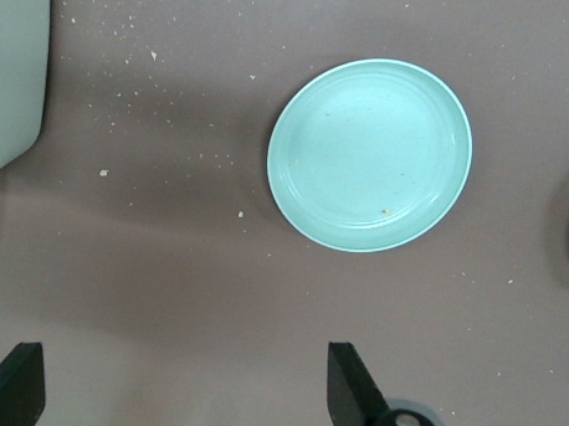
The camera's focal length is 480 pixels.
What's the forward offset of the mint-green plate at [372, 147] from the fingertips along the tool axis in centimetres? 32.7
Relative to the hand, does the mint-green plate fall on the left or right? right
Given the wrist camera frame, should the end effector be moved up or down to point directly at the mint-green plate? up
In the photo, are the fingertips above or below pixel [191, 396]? above
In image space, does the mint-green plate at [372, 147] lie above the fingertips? yes
